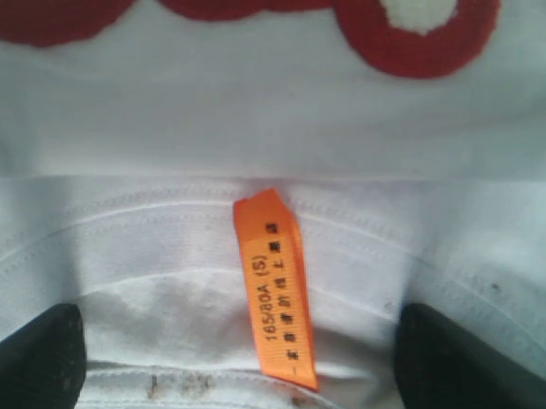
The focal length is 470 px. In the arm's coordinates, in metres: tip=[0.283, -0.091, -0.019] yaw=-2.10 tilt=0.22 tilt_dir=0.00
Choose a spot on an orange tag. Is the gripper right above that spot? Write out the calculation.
Orange tag: at (274, 286)
Spot straight below the gripper: (239, 333)
Offset right in the image ≈ 0.009 m
Offset up in the image ≈ 0.017 m
Image right, in the arm's axes = (cos(yaw), sin(yaw)) = (cos(-2.10), sin(-2.10)) = (-0.505, -0.863)
Image up, in the arm's axes = (-sin(yaw), cos(yaw)) = (0.863, -0.505)
Move = offset right × image right + offset up × image up = 0.009 × (-0.505, -0.863) + 0.017 × (0.863, -0.505) = (0.010, -0.016) m
New position = tip + move = (0.283, -0.091) + (0.010, -0.016) = (0.293, -0.107) m
Length of the move = √(0.010² + (-0.016)²) = 0.019 m
Lined up (within 0.02 m)? 0.019 < 0.02, so yes
